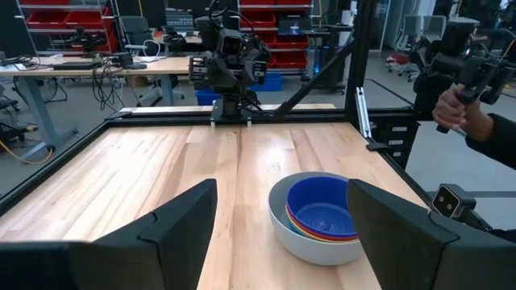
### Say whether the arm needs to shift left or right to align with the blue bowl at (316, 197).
right

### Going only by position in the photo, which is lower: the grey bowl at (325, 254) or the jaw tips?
the grey bowl at (325, 254)

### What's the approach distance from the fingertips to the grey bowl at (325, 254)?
about 16.3 cm

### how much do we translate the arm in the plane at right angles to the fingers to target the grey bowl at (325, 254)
7.0 cm right, 18.0 cm down

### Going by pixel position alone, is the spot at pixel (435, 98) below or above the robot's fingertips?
above

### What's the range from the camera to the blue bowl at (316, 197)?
about 41.6 cm

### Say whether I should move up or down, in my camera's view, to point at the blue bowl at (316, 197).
down

